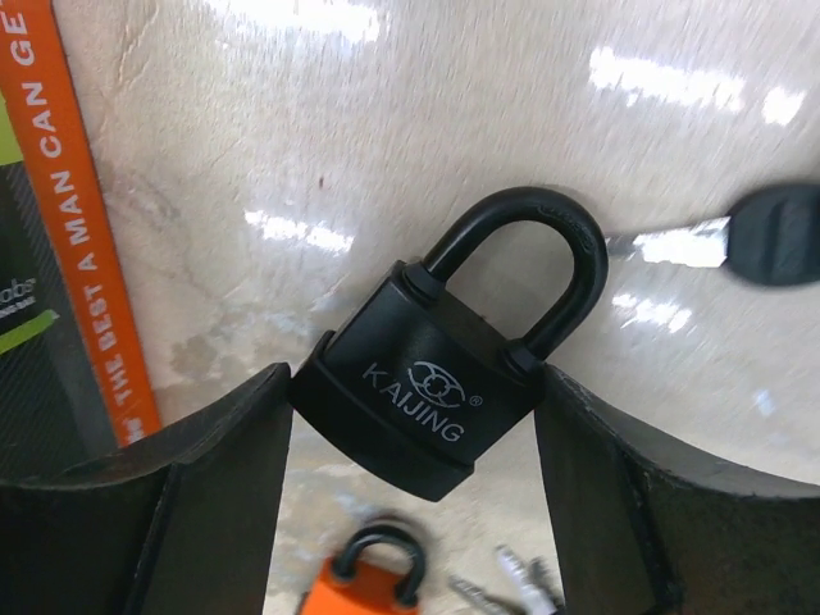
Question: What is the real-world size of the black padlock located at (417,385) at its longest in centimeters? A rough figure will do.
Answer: 9 cm.

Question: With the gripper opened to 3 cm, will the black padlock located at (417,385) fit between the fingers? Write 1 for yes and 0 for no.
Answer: 0

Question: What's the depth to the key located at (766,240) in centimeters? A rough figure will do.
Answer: 12 cm.

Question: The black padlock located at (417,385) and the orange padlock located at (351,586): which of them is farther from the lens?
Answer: The orange padlock.

